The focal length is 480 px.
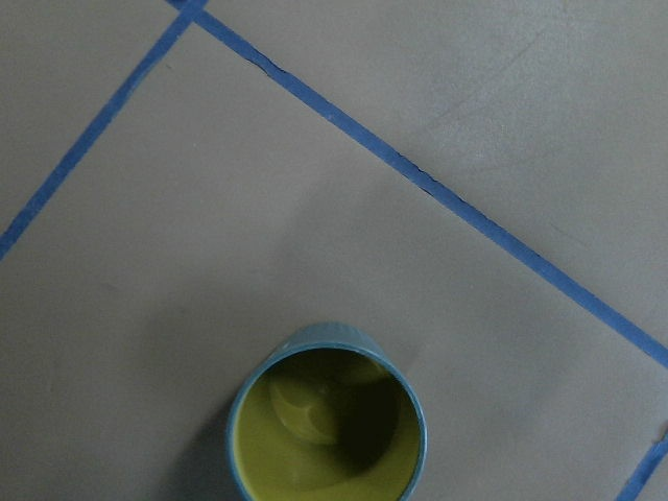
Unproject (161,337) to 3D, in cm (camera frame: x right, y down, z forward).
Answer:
(-10.7, 5.5, 29.8)

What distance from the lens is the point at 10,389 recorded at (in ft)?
0.97

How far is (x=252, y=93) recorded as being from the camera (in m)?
0.30

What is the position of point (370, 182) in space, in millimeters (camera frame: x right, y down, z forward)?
(22, -42, 302)

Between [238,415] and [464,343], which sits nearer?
[238,415]

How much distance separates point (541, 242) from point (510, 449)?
129 millimetres

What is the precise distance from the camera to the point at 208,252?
30.0 centimetres

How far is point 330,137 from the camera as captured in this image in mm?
303

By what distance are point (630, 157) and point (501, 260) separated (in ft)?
0.34

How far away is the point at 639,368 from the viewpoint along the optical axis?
0.981ft

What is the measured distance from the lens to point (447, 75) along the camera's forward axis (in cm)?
30.5

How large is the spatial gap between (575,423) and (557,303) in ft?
0.24

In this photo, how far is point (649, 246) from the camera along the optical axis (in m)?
0.30

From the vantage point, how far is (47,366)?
0.30 m

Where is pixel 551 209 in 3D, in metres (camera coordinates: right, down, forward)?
(0.135, -0.025, 0.302)

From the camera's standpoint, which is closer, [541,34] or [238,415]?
[238,415]

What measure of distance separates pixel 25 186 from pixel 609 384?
0.38 m

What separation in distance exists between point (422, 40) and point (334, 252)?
0.14 metres

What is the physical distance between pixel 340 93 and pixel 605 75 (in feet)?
0.55

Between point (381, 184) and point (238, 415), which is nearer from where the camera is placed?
point (238, 415)

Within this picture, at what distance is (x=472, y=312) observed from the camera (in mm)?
300
